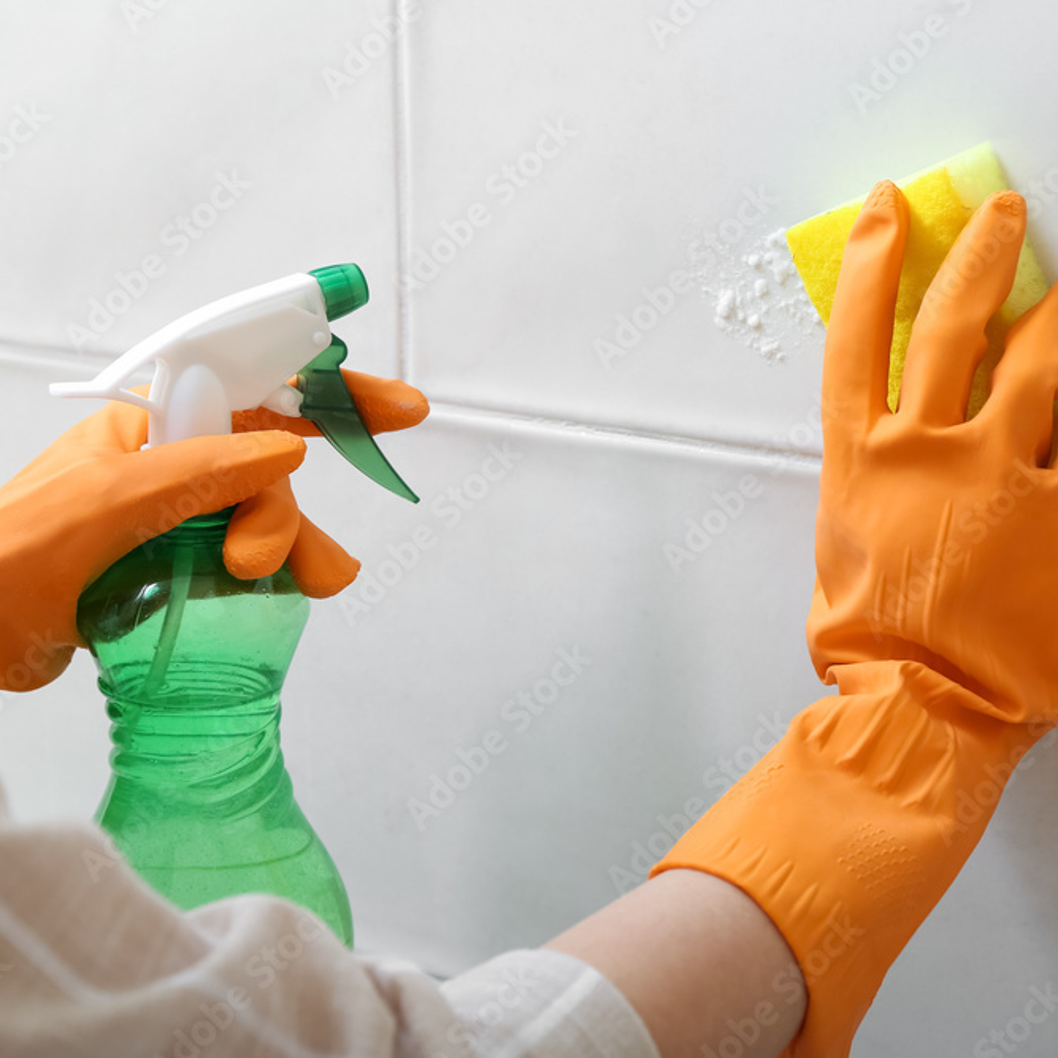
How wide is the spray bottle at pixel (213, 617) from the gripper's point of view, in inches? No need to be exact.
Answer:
Roughly 3 inches
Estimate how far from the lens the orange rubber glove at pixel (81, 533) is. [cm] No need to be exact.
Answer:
Roughly 61 centimetres
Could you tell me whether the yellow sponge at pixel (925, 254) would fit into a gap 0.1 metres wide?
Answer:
Yes
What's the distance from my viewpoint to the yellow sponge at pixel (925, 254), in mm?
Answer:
Roughly 628 millimetres
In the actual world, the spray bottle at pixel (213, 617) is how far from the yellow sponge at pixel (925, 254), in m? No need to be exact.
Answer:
Roughly 0.27 metres
